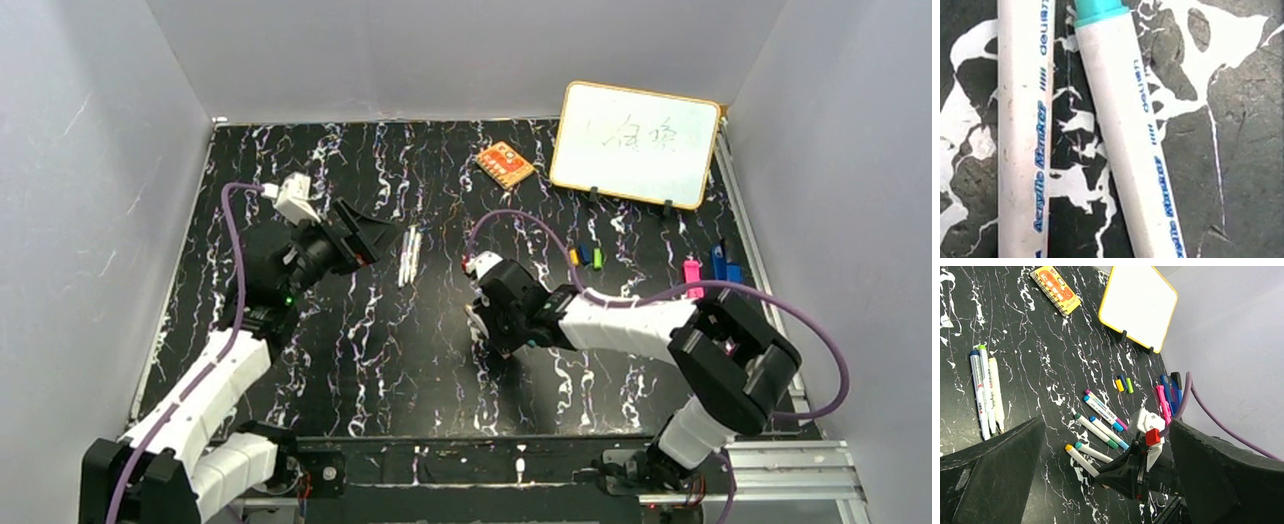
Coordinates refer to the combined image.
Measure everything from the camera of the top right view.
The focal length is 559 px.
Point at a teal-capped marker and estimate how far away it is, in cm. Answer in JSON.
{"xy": [1139, 182], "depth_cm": 13.3}
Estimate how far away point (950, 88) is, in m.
0.138
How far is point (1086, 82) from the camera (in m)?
0.136
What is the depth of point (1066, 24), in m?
0.132
